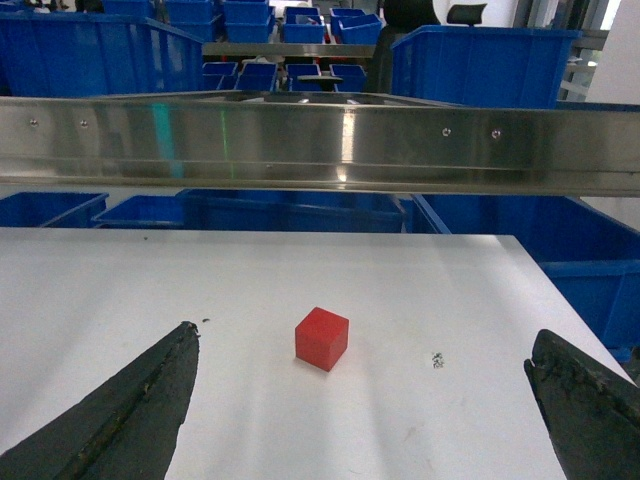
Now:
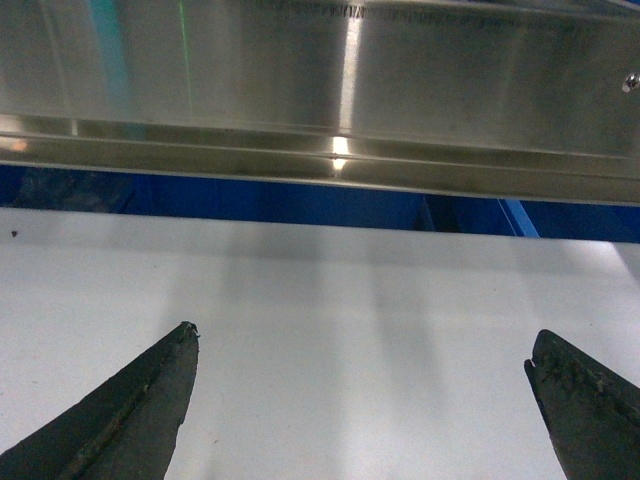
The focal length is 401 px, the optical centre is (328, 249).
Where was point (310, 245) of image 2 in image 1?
[314, 242]
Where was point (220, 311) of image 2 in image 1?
[264, 266]
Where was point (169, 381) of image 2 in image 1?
on the gripper
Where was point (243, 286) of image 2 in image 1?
[276, 257]
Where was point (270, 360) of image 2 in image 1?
[292, 284]
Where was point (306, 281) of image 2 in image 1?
[312, 256]
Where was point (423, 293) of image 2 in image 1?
[380, 261]
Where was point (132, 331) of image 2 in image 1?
[216, 274]
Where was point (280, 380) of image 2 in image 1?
[298, 291]
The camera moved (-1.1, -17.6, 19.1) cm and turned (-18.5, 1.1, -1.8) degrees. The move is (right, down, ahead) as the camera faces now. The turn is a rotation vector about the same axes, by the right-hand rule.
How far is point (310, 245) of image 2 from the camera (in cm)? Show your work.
Same point in image 1: (314, 242)
Lens distortion: small
Without the rotation = (314, 242) rotated by (18.5, -1.1, 1.8) degrees = (308, 106)
Disparity in y = 106 - 245 = -139 px
Pixels from centre = 106 - 249 = -143 px
Depth = (focal length × move down - pixels from centre × move ahead) / disparity = (401 × (-17.6) - (-143) × 19.1) / (-139) = (-7057.6 - (-2731.3)) / (-139) = -4326.3 / (-139) = 31.1 cm
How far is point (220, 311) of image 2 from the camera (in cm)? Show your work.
Same point in image 1: (264, 266)
Lens distortion: small
Without the rotation = (264, 266) rotated by (18.5, -1.1, 1.8) degrees = (255, 131)
Disparity in y = 131 - 311 = -180 px
Pixels from centre = 131 - 249 = -118 px
Depth = (focal length × move down - pixels from centre × move ahead) / disparity = (401 × (-17.6) - (-118) × 19.1) / (-180) = (-7057.6 - (-2253.8)) / (-180) = -4803.8 / (-180) = 26.7 cm
